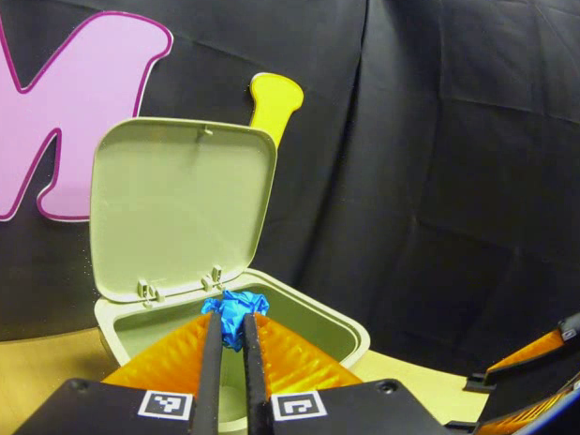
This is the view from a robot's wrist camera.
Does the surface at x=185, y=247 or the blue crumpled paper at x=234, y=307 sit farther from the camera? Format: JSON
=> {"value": "surface at x=185, y=247"}
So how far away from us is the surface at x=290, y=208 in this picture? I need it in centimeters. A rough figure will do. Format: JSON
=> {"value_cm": 70}
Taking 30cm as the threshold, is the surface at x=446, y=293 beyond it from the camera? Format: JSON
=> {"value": true}
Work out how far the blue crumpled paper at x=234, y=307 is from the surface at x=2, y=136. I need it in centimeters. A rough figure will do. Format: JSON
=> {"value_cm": 29}
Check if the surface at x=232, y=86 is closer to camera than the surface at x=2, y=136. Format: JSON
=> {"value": false}
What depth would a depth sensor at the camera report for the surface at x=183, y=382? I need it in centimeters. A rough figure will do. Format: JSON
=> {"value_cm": 8}
